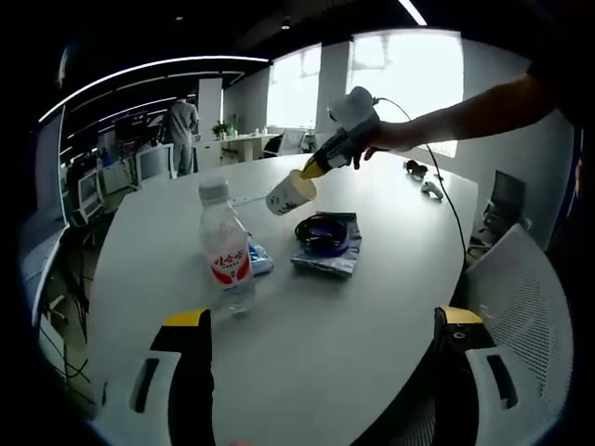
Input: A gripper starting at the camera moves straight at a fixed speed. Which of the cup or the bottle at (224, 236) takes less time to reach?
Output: The bottle
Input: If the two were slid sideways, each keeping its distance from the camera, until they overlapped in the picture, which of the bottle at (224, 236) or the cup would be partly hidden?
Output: The cup
